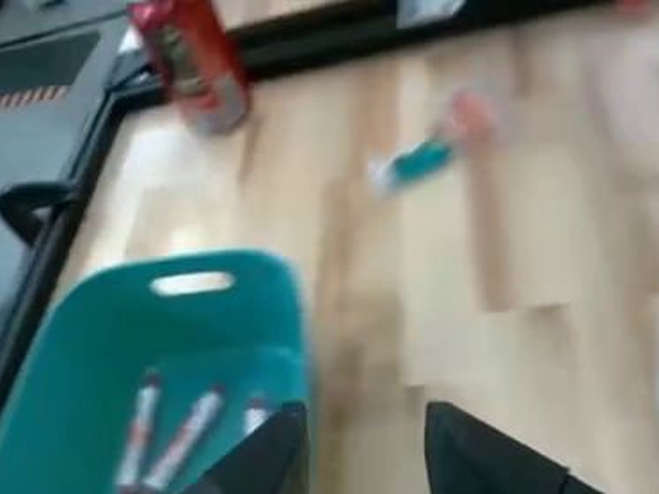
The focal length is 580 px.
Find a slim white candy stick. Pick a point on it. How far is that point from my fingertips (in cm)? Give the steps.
Where the fingertips would meet: at (369, 425), depth ≈ 11.0 cm
Slim white candy stick: at (201, 416), depth ≈ 32.7 cm
Forward = object depth - fingertip depth = 32.7 - 11.0 = 21.7 cm
Right of the fingertips ≈ -7.5 cm
Down from the fingertips ≈ 3.3 cm
Distance = sqrt(forward^2 + right^2 + down^2) = sqrt(21.7^2 + (-7.5)^2 + 3.3^2) = 23.2 cm
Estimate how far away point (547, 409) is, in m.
0.288
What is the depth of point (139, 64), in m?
0.561
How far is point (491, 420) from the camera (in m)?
0.293
